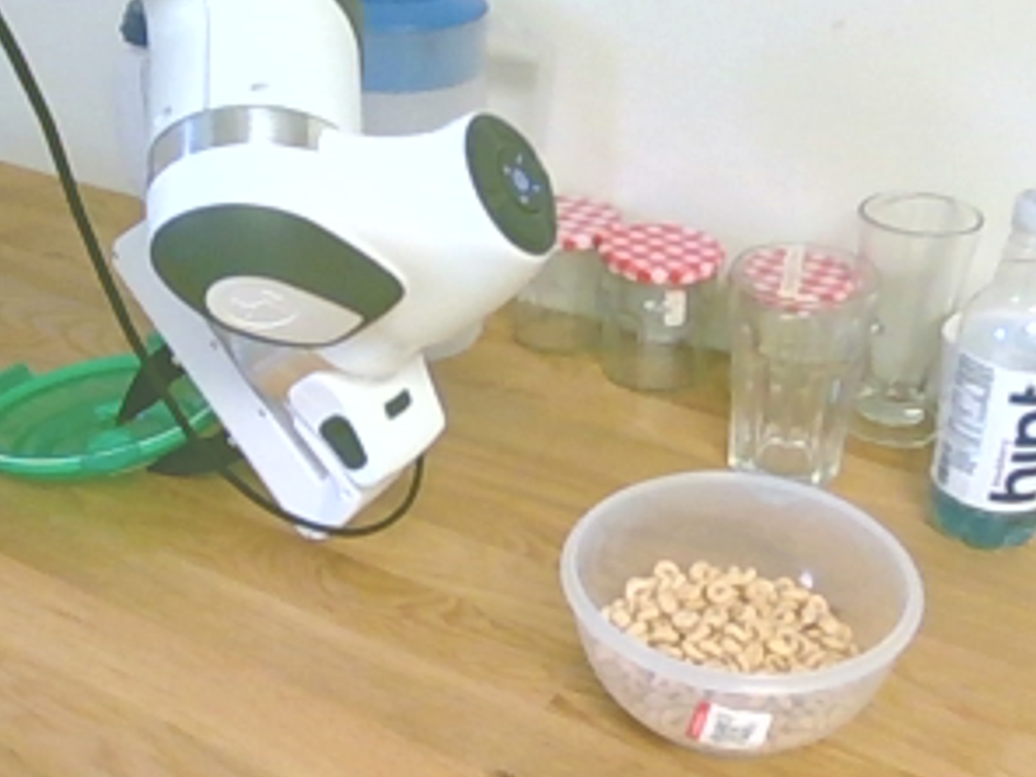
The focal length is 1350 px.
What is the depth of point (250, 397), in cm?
73.1
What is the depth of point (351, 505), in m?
0.713
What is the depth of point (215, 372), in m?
0.737
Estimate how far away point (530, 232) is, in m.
0.591
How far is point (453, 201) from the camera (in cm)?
57.0
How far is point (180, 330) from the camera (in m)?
0.738
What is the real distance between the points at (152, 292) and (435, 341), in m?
0.190
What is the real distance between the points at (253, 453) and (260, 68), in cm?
24.9
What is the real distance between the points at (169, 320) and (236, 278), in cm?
20.2
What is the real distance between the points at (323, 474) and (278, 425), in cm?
3.6
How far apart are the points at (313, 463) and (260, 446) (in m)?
0.035
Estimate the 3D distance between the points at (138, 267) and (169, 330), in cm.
3.8
